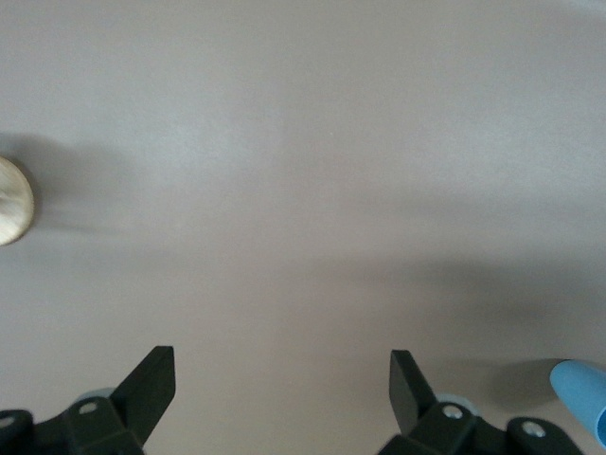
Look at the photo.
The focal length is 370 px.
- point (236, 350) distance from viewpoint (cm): 54.4
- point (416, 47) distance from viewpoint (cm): 46.6
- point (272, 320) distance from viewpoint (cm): 53.5
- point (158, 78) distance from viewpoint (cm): 48.1
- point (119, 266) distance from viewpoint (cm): 52.8
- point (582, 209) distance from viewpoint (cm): 49.5
